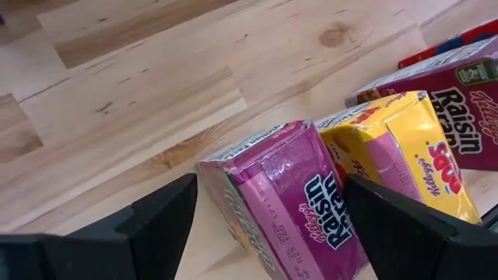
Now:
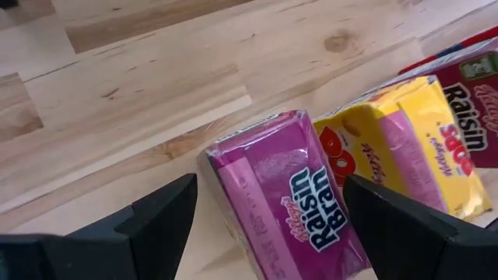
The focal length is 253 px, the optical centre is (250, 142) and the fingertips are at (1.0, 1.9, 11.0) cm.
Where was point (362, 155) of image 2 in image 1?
[353, 171]
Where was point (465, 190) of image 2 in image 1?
[454, 208]
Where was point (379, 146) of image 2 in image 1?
[368, 166]
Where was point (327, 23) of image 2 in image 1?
[322, 17]
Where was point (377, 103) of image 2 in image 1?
[365, 125]
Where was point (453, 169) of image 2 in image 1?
[441, 188]
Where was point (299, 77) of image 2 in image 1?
[294, 76]
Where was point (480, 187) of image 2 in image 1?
[469, 205]
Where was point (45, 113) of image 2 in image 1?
[43, 132]
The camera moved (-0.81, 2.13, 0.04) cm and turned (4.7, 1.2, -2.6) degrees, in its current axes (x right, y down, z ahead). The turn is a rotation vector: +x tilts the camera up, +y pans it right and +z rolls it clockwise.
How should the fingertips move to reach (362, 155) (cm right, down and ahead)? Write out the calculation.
Match in image 1: (353, 171)
Lens distortion: small
Corrected for the turn = (353, 171) rotated by (-4.7, -1.2, 2.6) degrees = (346, 197)
Disparity in y = 197 - 155 = 42 px
Pixels from centre = 197 - 142 = 55 px
Depth = (focal length · move down - pixels from centre · move ahead) / disparity = (253 · 2.13 - 55 · 0.04) / 42 = (538.89 - 2.2) / 42 = 536.69 / 42 = 12.8 cm
Right of the camera = (x - centre x) · depth / focal length = (362 - 250) · 12.8 / 253 = 5.7 cm
Down from the camera = (y - centre y) · depth / focal length = (155 - 142) · 12.8 / 253 = 0.7 cm
From the fingertips = (right, down, depth) - fingertips = (5.7, 0.7, 12.8) - (1.0, 1.9, 11.0) = (4.7, -1.2, 1.8) cm
Between the fingers? no
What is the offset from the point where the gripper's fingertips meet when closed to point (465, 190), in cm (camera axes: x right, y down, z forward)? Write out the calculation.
Match in image 1: (454, 208)
Lens distortion: small
Corrected for the turn = (454, 208) rotated by (-4.7, -1.2, 2.6) degrees = (447, 239)
Disparity in y = 239 - 190 = 49 px
Pixels from centre = 239 - 142 = 97 px
Depth = (focal length · move down - pixels from centre · move ahead) / disparity = (253 · 2.13 - 97 · 0.04) / 49 = (538.89 - 3.88) / 49 = 535.01 / 49 = 10.9 cm
Right of the camera = (x - centre x) · depth / focal length = (465 - 250) · 10.9 / 253 = 9.3 cm
Down from the camera = (y - centre y) · depth / focal length = (190 - 142) · 10.9 / 253 = 2.1 cm
From the fingertips = (right, down, depth) - fingertips = (9.3, 2.1, 10.9) - (1.0, 1.9, 11.0) = (8.3, 0.2, -0.1) cm
Between the fingers? no
